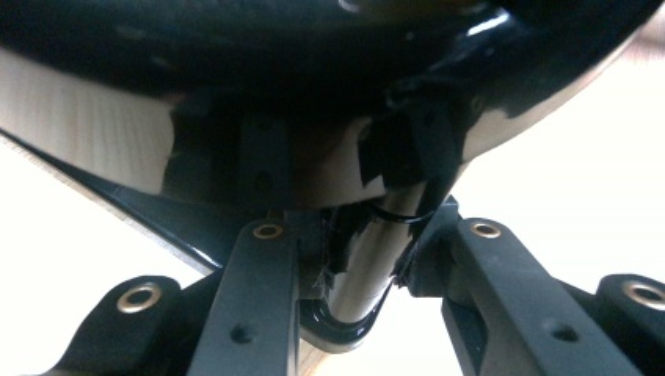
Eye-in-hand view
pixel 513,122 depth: 5.4cm
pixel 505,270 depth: 6.5cm
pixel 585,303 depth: 6.5cm
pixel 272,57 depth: 4.3cm
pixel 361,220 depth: 7.6cm
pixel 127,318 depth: 5.6cm
